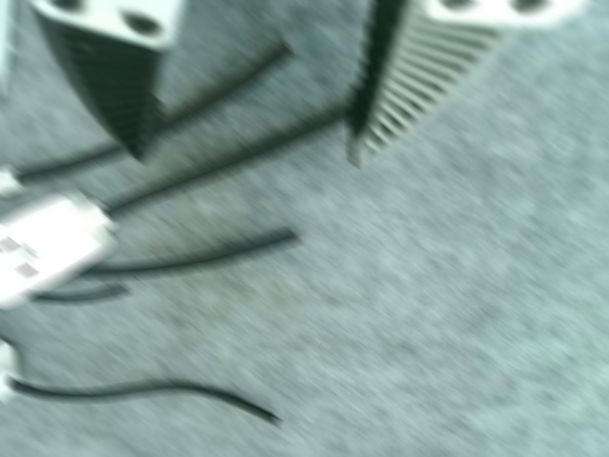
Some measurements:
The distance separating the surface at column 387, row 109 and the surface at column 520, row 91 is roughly 8 cm.
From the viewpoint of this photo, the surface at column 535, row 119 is 16 cm away.
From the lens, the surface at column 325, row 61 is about 16 cm away.
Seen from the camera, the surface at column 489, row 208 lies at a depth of 16 cm.
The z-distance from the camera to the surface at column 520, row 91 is 16 cm.
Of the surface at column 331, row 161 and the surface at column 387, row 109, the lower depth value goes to the surface at column 387, row 109.
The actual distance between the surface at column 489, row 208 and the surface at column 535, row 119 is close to 4 cm.
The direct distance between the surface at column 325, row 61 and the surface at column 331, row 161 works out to 4 cm.
